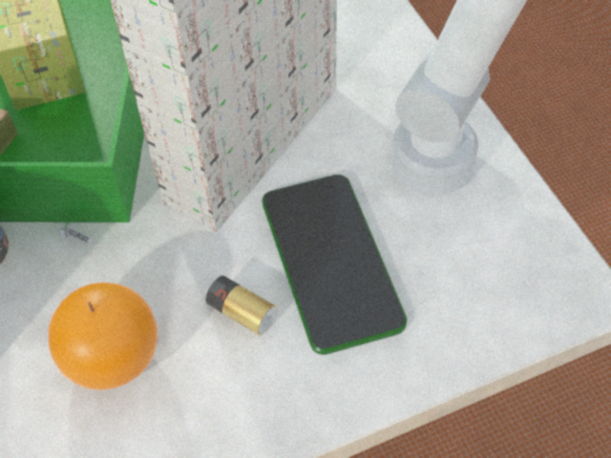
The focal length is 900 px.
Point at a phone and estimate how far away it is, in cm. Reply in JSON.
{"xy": [332, 264], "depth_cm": 71.9}
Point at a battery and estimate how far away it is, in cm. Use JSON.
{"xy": [241, 304], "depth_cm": 68.0}
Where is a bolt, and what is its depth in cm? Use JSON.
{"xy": [70, 231], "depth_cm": 74.5}
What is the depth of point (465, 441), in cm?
143.4
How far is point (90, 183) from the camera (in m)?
0.71
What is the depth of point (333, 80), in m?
0.83
